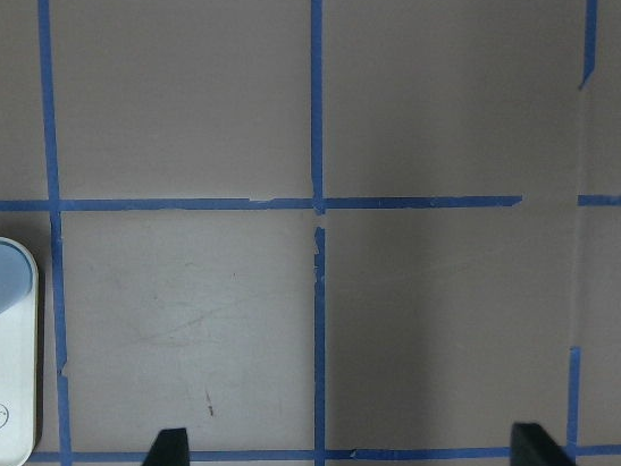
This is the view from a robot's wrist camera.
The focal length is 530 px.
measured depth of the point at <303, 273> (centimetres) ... 48.3
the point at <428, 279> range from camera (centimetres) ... 48.6
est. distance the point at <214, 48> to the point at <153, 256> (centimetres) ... 19.4
